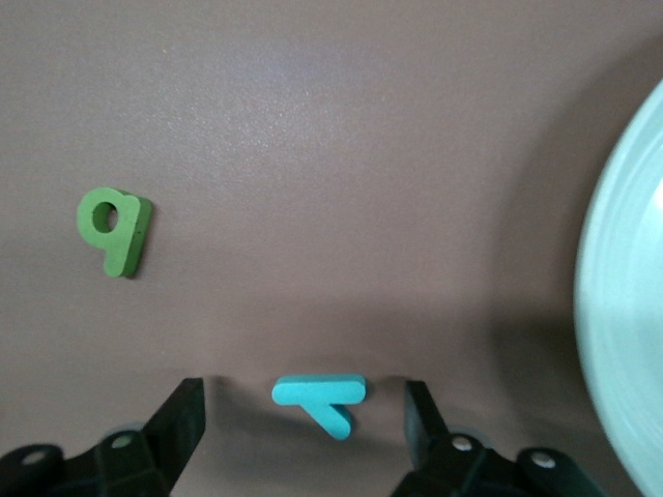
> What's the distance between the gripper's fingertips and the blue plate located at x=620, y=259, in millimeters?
about 123 mm
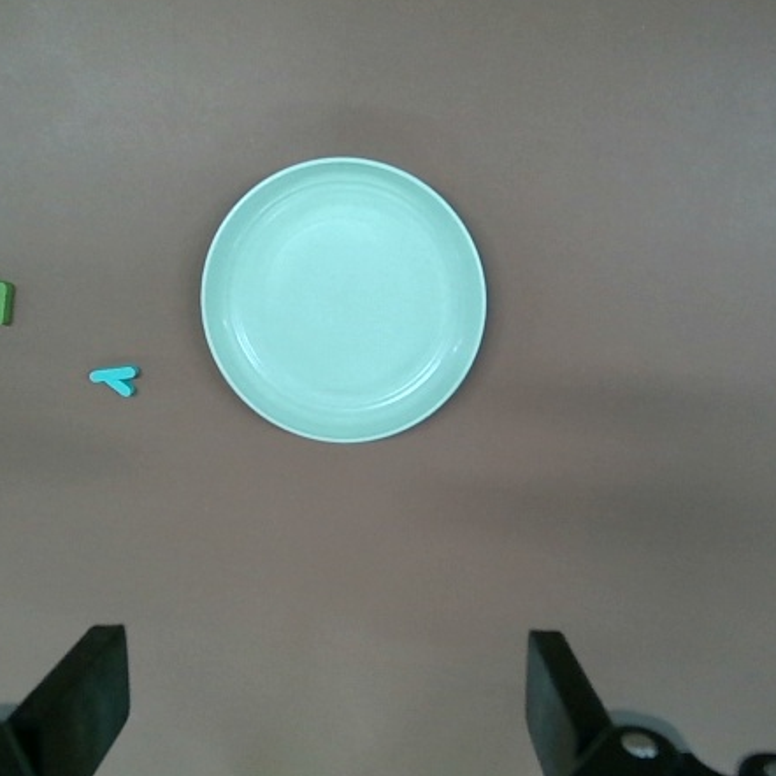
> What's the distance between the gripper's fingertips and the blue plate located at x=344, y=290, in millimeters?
about 355 mm
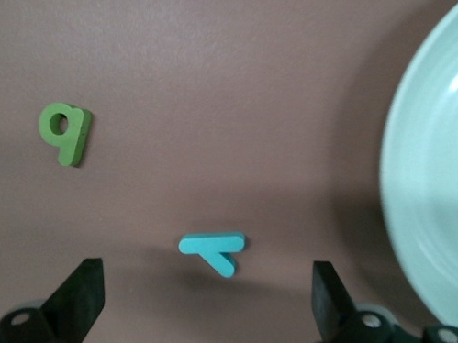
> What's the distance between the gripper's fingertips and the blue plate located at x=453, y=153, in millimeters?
about 132 mm
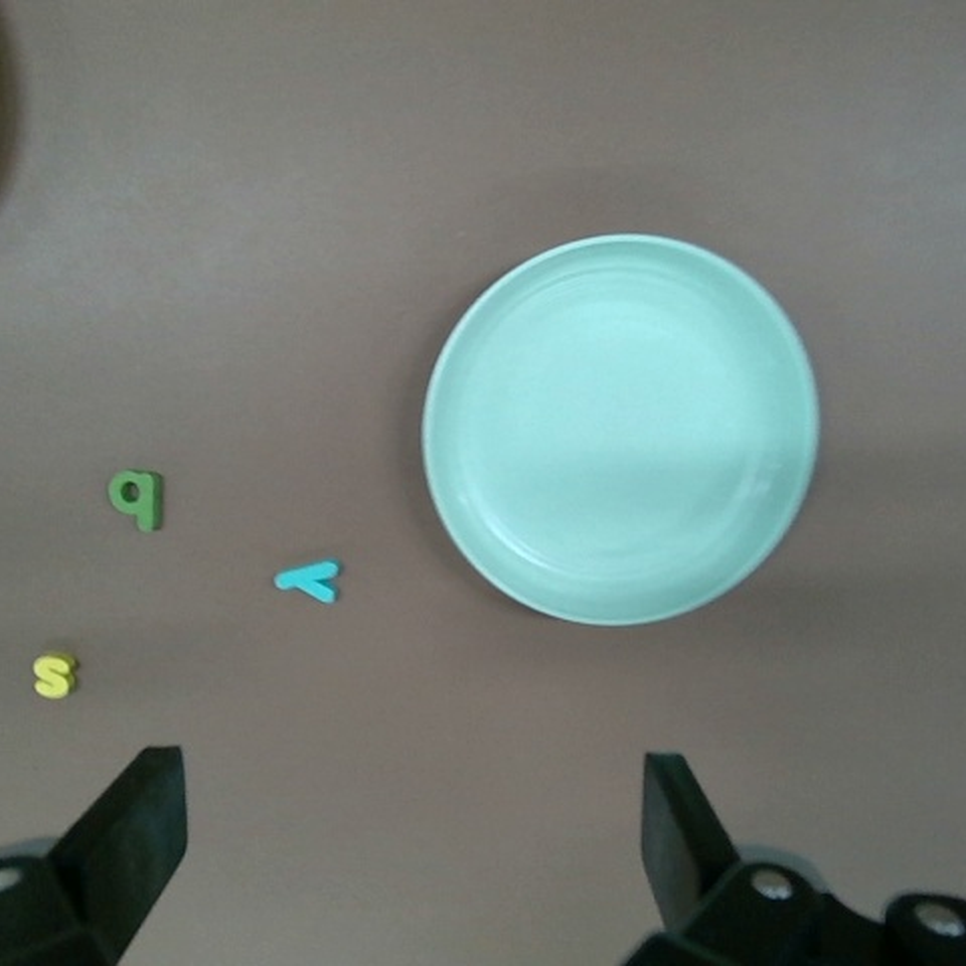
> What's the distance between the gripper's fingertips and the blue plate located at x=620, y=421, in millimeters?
about 280 mm
